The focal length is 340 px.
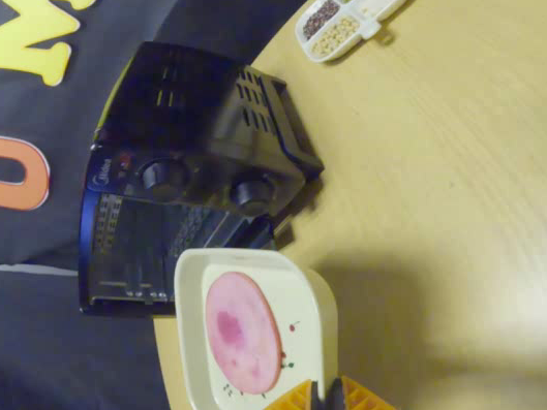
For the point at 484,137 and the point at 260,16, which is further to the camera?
the point at 260,16

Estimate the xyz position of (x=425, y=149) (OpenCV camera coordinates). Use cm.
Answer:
(10.4, -4.8, 21.1)

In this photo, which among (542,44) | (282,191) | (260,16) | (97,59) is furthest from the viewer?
(97,59)

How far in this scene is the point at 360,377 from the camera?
21.5 centimetres

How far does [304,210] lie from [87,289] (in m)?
0.308

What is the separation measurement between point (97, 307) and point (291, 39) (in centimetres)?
49.7

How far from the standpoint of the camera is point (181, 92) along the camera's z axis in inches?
10.69

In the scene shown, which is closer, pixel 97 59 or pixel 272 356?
pixel 272 356

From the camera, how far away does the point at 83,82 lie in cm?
60.0

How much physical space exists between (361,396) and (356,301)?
0.438 feet

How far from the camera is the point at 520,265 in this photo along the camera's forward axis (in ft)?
0.453

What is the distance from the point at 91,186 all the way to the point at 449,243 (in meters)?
0.250

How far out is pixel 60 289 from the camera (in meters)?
0.906

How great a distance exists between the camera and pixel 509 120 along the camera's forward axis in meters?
0.158

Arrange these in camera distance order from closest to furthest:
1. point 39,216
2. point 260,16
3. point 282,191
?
point 282,191 → point 260,16 → point 39,216

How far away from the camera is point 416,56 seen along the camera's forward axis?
230mm

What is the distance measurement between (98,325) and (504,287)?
1050 millimetres

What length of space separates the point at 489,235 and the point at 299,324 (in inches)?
4.79

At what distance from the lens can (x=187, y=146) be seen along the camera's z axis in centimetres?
23.1

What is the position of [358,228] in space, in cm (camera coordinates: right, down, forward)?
(6.6, 2.0, 25.2)

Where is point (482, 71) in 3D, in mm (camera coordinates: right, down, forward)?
(136, -113, 177)

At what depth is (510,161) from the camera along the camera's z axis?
0.155 metres
